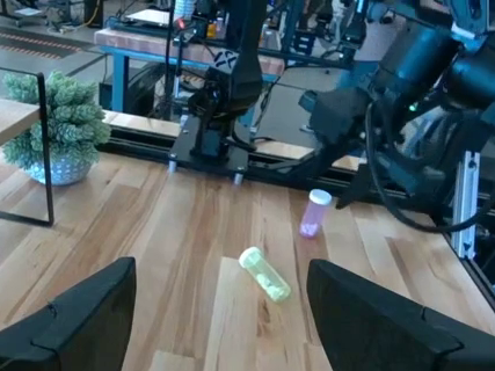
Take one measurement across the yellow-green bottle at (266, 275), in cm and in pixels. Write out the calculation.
Physical size ≈ 6.8 cm
Opposite edges: (244, 250), (286, 298)
Size in pixels = √((286 - 244)² + (298 - 250)²) = 64 px
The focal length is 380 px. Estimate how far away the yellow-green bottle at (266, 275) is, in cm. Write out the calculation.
Distance from the camera = focal length · physical size / size in pixels = 380 · 6.8 / 64 = 40.4 cm
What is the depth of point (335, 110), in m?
0.495
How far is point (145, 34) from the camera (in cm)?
157.9
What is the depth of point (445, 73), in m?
0.386
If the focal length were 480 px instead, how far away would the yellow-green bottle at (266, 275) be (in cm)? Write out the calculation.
Distance from the camera = focal length · physical size / size in pixels = 480 · 6.8 / 64 = 51.0 cm
